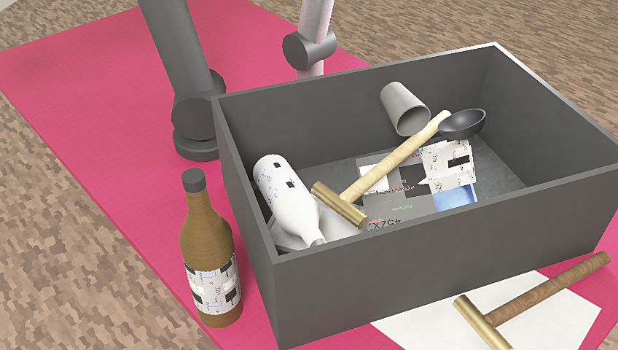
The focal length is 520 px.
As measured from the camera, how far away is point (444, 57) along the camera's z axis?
1.057 m

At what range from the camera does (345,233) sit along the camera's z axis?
98.6 centimetres

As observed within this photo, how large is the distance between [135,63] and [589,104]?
6.375 ft

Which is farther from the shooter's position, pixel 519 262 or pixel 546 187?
pixel 519 262

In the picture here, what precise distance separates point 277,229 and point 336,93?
11.28 inches

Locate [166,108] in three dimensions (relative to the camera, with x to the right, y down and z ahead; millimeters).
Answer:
(-352, -165, 1295)

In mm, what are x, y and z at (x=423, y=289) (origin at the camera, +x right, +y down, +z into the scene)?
(184, 182, 838)

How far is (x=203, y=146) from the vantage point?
1132mm

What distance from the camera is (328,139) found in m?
1.095

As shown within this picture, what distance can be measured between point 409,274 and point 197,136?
1.809ft

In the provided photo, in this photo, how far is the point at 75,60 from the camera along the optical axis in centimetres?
146.6

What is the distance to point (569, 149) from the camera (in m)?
0.943

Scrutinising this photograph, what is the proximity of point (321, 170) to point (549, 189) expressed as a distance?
18.90 inches

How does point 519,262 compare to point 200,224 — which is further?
point 519,262

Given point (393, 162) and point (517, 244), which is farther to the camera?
point (393, 162)

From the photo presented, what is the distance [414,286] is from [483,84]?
0.536 metres

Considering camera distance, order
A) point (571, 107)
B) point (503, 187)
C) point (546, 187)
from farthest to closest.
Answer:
point (503, 187) > point (571, 107) > point (546, 187)

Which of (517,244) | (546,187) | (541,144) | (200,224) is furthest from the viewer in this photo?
(541,144)

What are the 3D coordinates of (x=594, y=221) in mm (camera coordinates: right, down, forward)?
(481, 78, 884)

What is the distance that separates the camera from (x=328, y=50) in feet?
3.686

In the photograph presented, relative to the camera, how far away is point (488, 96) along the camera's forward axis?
3.730 feet

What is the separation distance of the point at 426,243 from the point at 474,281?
181 mm

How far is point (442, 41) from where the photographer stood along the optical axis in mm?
2757
